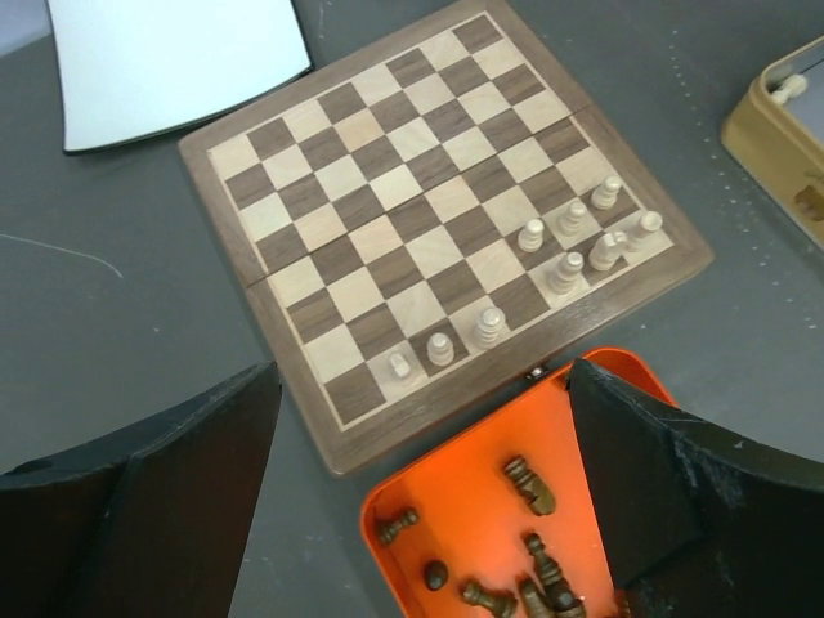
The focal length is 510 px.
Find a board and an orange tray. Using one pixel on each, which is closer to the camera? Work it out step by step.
Board: at (370, 193), depth ≈ 36.3 cm
Orange tray: at (473, 524), depth ≈ 31.4 cm
Depths: 31.4 < 36.3
Closer: orange tray
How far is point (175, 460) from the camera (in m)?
0.089
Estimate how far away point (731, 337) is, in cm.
33.9
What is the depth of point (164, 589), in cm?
8.6
